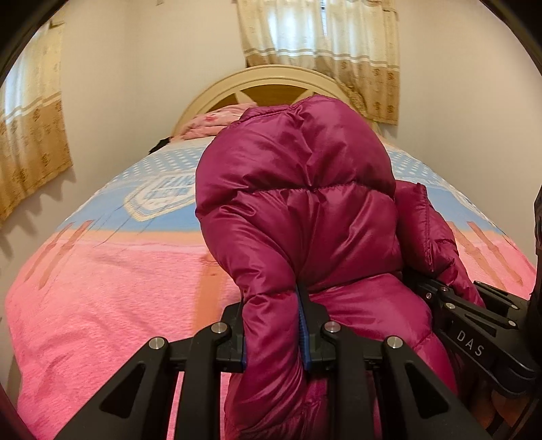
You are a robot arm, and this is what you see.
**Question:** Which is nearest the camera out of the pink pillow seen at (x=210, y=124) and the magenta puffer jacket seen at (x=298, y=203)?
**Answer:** magenta puffer jacket

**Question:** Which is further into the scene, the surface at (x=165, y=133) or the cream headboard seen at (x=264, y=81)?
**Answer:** surface at (x=165, y=133)

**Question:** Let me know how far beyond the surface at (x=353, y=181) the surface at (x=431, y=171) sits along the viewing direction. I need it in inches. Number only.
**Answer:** 23.7

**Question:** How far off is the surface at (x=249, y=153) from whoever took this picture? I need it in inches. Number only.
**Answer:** 5.1

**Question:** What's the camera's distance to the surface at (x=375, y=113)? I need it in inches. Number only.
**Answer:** 56.3

